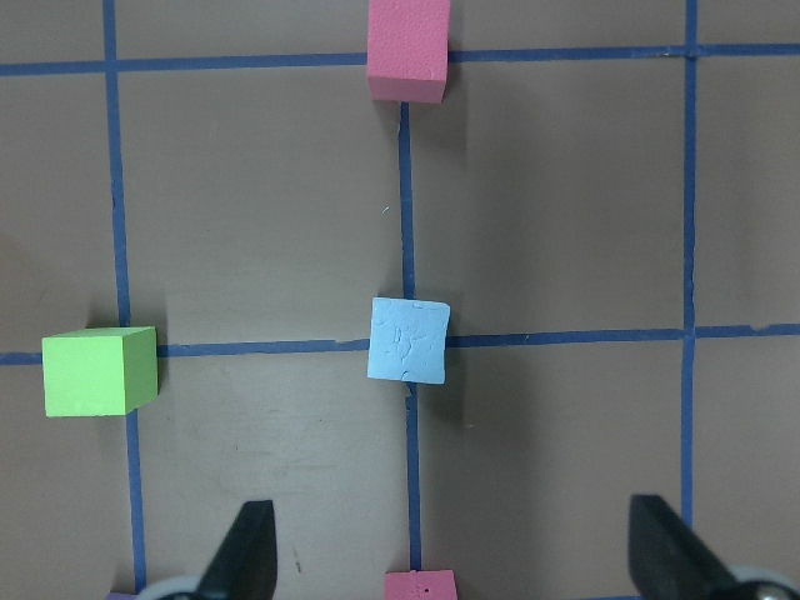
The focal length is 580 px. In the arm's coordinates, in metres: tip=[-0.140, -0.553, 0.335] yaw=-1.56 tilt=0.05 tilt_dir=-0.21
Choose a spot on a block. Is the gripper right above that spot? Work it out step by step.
Block: at (101, 371)
Going straight down, the gripper lands at: (415, 355)
Gap right in the image ~ -0.244 m
Gap up in the image ~ -0.010 m
Image right, in the arm's axes = (cos(yaw), sin(yaw)) = (cos(-1.56), sin(-1.56)) = (0.011, -1.000)
Image up, in the arm's axes = (-sin(yaw), cos(yaw)) = (1.000, 0.011)
Move = gap right * image right + gap up * image up = -0.244 * (0.011, -1.000) + (-0.010) * (1.000, 0.011) = (-0.013, 0.244) m
New position = tip + move = (-0.140, -0.553) + (-0.013, 0.244) = (-0.153, -0.309) m
Distance to move = sqrt((-0.013)**2 + 0.244**2) = 0.244 m
Lined up (within 0.02 m)? 0.244 >= 0.02, so no
